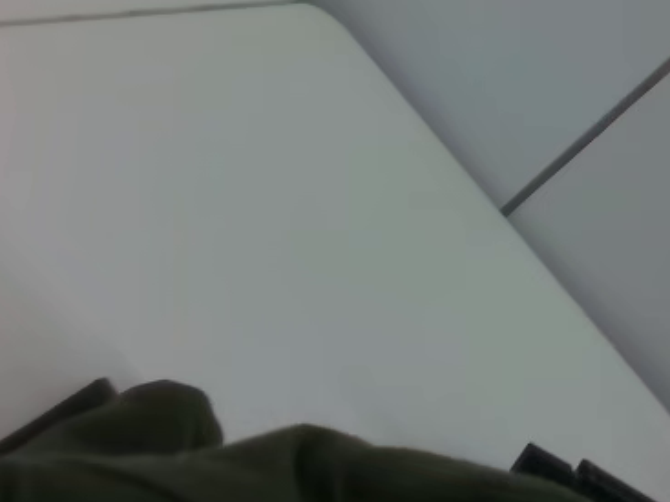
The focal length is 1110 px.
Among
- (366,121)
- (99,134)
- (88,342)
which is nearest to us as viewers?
(88,342)

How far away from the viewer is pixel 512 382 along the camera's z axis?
22.09 inches

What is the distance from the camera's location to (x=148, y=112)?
0.509 metres

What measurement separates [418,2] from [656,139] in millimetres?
166

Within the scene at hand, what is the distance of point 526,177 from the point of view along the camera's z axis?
670 mm

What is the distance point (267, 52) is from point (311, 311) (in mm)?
186

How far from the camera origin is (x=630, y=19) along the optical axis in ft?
2.025

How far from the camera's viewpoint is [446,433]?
500mm

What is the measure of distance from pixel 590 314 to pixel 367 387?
0.231 m

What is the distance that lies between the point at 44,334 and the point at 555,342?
318 millimetres

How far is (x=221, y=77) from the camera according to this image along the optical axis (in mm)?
567

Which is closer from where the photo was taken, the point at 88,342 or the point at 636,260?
the point at 88,342

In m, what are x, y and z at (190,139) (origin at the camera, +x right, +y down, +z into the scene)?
(-0.067, -0.052, 0.516)

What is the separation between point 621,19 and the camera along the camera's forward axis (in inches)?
24.39

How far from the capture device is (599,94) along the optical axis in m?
0.636

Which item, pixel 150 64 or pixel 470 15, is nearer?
pixel 150 64

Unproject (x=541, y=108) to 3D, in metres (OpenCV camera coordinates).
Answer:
(0.122, -0.084, 0.655)

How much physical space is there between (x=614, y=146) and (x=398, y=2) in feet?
0.525

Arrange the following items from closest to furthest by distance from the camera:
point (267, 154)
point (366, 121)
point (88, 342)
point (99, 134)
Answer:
point (88, 342)
point (99, 134)
point (267, 154)
point (366, 121)

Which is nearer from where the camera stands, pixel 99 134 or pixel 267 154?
pixel 99 134

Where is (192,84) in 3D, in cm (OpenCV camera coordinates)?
(-7.0, -8.2, 54.6)

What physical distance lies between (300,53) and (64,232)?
252mm

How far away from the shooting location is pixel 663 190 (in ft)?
2.074
